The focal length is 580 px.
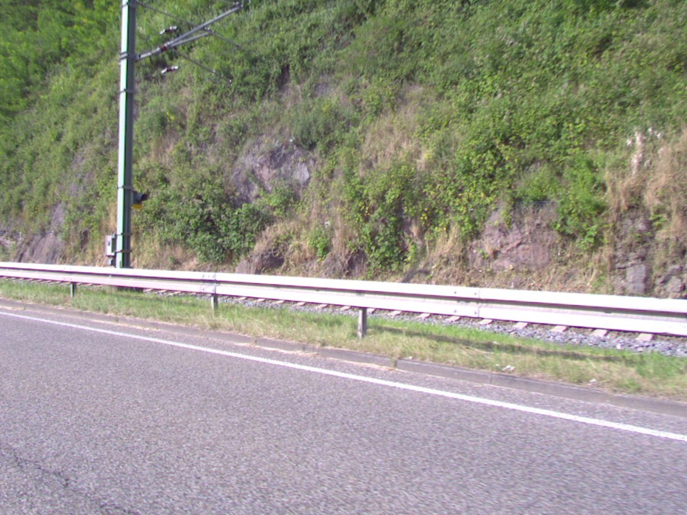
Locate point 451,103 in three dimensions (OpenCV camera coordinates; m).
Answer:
(3.26, -4.59, 18.19)

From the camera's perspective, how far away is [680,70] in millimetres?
15008

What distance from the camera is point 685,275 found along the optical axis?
42.4 ft

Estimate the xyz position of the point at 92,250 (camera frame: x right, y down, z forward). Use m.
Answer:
(-11.31, -0.29, 25.04)

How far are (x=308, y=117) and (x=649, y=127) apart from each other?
34.3 ft

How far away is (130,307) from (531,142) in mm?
11019

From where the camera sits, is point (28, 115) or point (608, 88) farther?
point (28, 115)

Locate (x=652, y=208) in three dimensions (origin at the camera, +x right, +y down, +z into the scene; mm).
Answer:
(6665, -1066, 13631)

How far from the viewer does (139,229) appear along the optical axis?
77.1 ft

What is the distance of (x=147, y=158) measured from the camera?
24360mm

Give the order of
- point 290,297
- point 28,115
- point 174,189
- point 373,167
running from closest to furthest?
point 290,297
point 373,167
point 174,189
point 28,115

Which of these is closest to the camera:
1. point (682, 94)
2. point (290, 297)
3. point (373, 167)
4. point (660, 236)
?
point (290, 297)

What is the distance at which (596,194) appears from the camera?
45.7ft

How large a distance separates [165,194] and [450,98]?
1151 centimetres

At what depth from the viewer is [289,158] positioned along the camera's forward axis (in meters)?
21.0

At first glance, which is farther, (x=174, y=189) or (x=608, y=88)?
(x=174, y=189)

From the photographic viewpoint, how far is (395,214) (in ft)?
57.5

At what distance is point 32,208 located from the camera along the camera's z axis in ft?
92.4

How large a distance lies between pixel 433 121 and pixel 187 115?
37.1ft

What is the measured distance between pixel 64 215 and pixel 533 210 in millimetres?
21261

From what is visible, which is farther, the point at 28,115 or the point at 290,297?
the point at 28,115

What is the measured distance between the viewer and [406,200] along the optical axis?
689 inches

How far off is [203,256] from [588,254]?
12.9 meters
